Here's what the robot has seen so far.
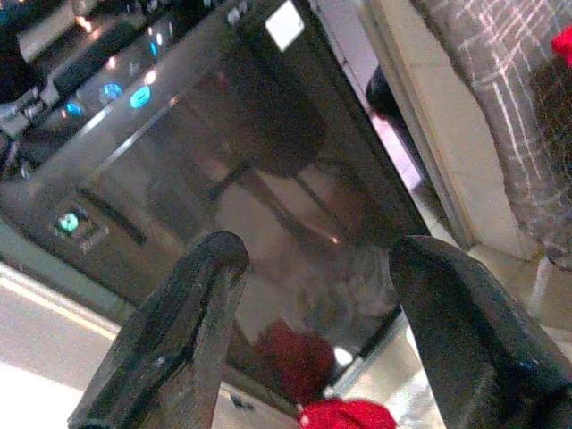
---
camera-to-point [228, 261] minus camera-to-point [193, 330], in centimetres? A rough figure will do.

2

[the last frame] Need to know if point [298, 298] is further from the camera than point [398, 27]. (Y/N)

Y

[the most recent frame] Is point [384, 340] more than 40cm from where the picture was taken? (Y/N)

Y

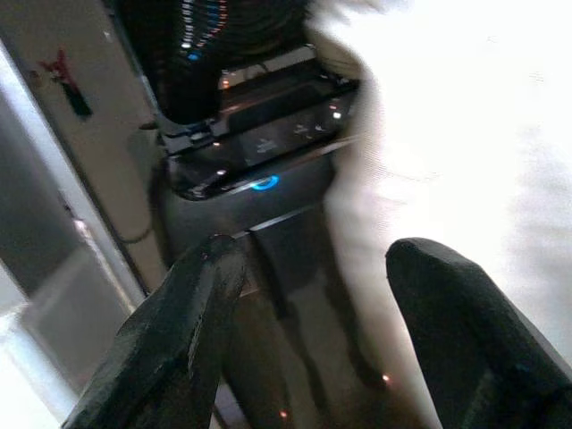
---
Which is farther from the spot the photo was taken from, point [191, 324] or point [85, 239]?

point [85, 239]

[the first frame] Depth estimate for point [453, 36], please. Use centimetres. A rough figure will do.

36

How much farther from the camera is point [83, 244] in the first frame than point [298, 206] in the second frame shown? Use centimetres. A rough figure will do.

8

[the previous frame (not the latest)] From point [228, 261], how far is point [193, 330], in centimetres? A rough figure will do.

2

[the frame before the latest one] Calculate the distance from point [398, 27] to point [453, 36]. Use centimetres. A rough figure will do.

25

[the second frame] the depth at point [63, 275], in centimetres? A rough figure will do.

26

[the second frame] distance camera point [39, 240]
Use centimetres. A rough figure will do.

25

